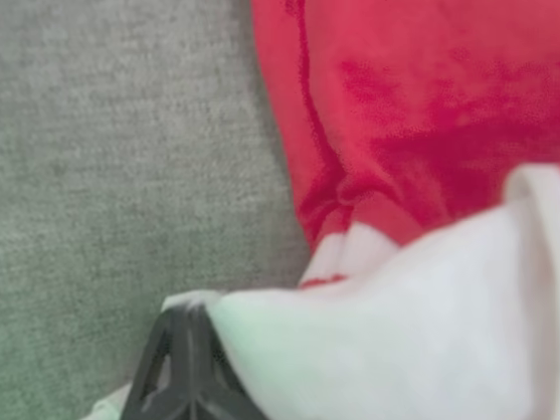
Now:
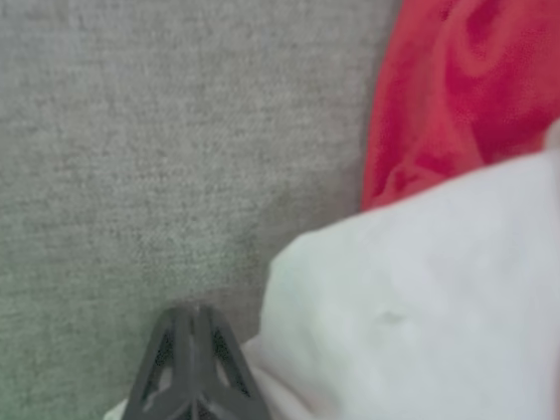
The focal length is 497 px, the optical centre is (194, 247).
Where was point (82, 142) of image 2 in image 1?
[154, 5]
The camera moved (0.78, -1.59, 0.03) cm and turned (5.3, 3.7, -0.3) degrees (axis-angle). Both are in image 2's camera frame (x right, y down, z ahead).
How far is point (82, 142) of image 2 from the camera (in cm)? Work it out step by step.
Same point in image 1: (154, 5)
Lens distortion: small
With the camera's turn undone = (154, 5) rotated by (-5.3, -3.7, 0.3) degrees = (125, 58)
Parallax in y = 58 - 142 = -84 px
Pixels from centre = 58 - 247 = -189 px
Depth = (focal length × move down - pixels from centre × move ahead) / parallax = (497 × (-1.59) - (-189) × 0.03) / (-84) = (-790.23 - (-5.67)) / (-84) = -784.56 / (-84) = 9.3 cm
